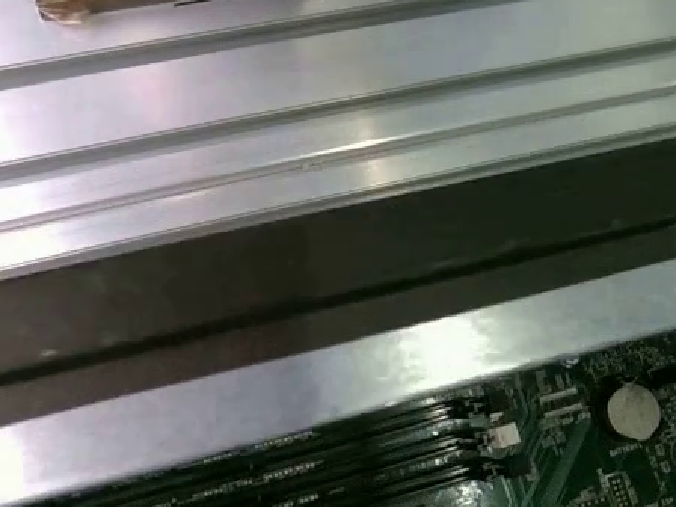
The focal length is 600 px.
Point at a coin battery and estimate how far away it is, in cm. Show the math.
Pixel: (632, 411)
Edge pixels: (608, 399), (658, 424)
Apparent span = √((658 - 608)² + (424 - 399)²) = 56 px
Physical span ≈ 2.0 cm
Depth = focal length · physical span / apparent span = 600 · 2.0 / 56 = 21.4 cm
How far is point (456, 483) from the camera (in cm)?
20.0
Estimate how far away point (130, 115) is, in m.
0.24
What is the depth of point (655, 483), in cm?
21.0
